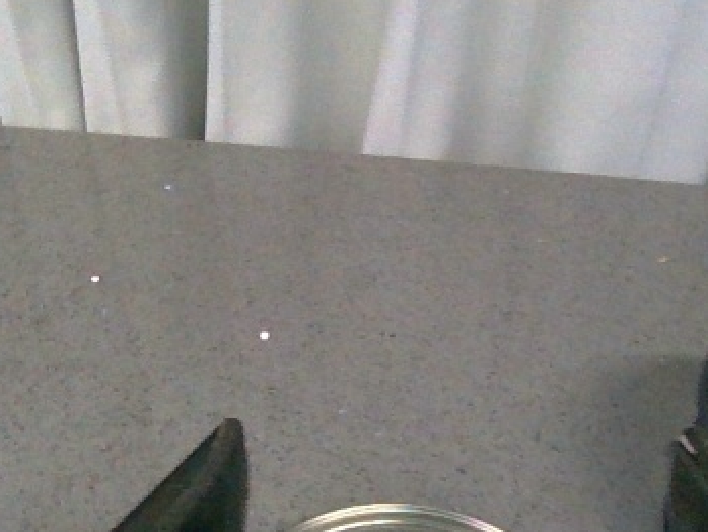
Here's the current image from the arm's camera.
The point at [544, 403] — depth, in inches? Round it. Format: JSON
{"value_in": 17}
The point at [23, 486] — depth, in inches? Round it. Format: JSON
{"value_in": 14}
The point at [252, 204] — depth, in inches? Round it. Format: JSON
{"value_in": 24}
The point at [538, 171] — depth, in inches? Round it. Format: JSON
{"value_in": 26}
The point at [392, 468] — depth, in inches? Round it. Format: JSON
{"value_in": 15}
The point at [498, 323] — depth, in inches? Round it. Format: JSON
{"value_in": 19}
